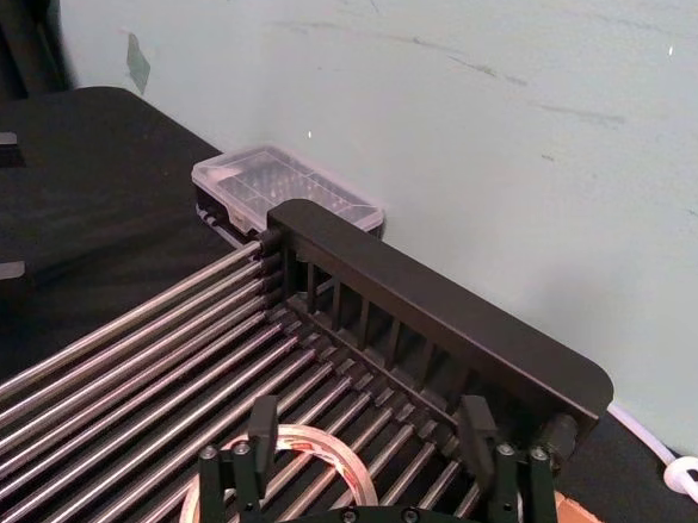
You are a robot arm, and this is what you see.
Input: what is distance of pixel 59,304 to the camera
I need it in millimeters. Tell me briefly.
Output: Seen from the camera, pixel 59,304 lies at a depth of 349 millimeters.
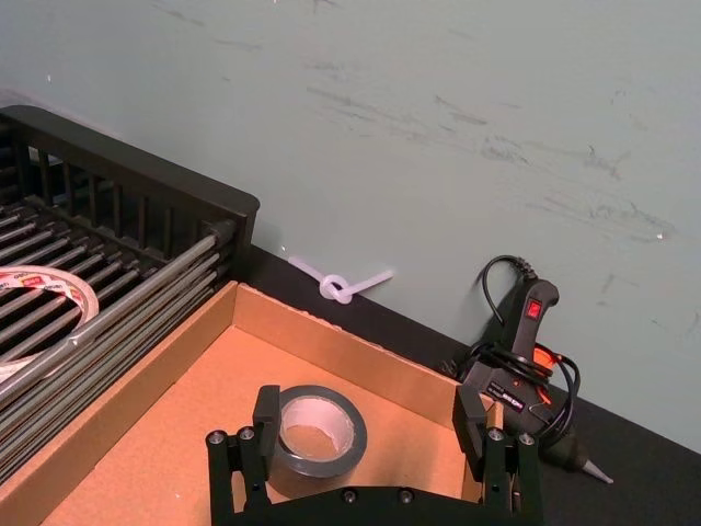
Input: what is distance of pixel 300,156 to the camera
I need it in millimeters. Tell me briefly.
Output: Seen from the camera, pixel 300,156 lies at a depth of 363 millimeters.
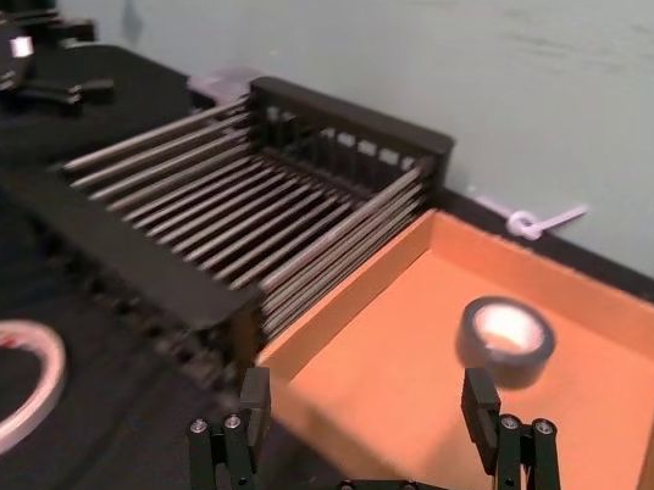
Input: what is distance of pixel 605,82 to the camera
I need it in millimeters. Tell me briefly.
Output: Seen from the camera, pixel 605,82 lies at a depth of 350 millimeters.
